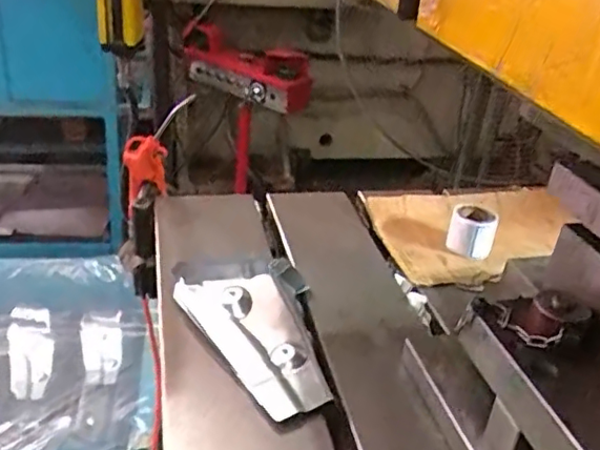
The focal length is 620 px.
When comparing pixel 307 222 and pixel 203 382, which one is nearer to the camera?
pixel 203 382

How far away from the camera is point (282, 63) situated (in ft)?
8.19

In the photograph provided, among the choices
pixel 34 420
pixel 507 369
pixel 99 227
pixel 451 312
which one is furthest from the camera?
pixel 99 227

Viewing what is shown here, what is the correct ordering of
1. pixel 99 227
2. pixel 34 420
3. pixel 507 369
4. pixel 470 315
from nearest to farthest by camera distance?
pixel 507 369 → pixel 470 315 → pixel 34 420 → pixel 99 227

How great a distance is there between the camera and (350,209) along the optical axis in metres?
1.00

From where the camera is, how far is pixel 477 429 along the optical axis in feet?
1.83

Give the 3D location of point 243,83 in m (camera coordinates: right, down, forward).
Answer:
(-0.229, -0.572, 2.524)

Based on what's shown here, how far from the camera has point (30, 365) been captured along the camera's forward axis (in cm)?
152.9

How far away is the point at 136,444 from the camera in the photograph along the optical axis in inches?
46.85

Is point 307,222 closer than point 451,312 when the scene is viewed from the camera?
No

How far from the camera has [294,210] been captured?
3.293 ft

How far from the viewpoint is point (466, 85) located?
2.38 meters

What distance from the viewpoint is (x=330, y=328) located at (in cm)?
73.8

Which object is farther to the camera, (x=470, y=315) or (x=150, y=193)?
(x=150, y=193)

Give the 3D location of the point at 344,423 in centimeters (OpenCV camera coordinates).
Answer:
(4.3, 19.2, 60.5)

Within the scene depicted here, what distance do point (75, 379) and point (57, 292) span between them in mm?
283

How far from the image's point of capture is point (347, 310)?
2.418 feet

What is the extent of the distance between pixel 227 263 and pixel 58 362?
103.2 cm

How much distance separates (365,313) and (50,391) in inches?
42.00

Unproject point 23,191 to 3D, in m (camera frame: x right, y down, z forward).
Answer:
(-1.185, -0.142, 2.675)

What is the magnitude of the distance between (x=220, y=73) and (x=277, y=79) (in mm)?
264

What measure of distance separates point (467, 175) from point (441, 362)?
2.30 meters

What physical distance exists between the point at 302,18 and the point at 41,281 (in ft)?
5.65
